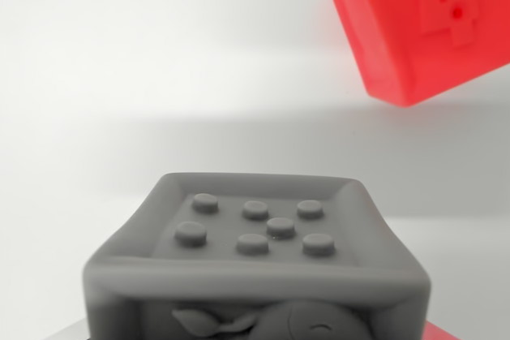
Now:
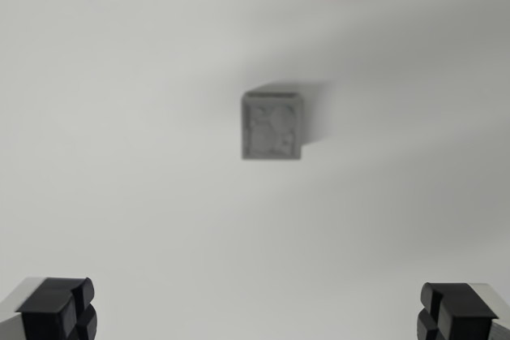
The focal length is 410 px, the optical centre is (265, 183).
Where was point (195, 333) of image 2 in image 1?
out of view
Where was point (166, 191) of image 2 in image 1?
out of view
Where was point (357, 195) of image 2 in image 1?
out of view
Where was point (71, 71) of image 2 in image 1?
out of view
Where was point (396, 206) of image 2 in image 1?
out of view
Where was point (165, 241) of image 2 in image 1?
out of view
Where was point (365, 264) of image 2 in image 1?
out of view
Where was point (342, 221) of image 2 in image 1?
out of view
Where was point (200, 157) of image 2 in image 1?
[39, 298]
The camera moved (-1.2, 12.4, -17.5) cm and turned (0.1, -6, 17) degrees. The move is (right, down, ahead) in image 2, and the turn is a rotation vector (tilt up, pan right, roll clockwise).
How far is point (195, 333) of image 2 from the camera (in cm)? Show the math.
Same point in image 1: out of view, so can't triangulate
Estimated depth ≈ 48.6 cm
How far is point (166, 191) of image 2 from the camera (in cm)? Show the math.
Same point in image 1: out of view, so can't triangulate
Estimated depth ≈ 43.4 cm
